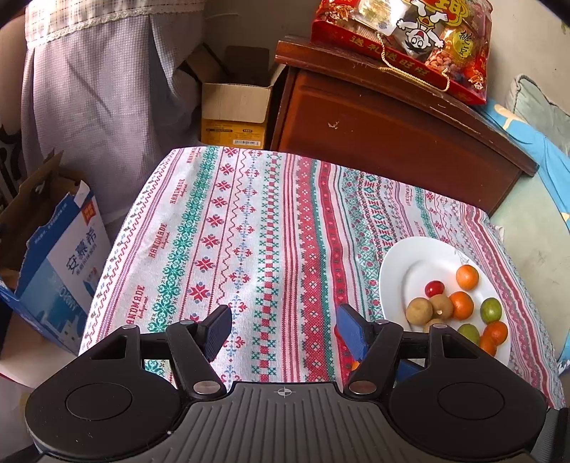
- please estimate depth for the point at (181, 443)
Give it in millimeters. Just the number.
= 39
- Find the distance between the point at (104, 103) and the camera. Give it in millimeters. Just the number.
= 309
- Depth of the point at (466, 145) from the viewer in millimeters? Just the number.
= 321
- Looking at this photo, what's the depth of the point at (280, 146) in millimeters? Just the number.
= 364
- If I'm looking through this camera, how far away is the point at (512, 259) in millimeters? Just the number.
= 365
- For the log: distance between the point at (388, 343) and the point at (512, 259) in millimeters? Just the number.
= 482
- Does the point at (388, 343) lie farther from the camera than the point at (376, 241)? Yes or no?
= no
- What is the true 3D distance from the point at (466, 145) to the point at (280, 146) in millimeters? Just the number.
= 290
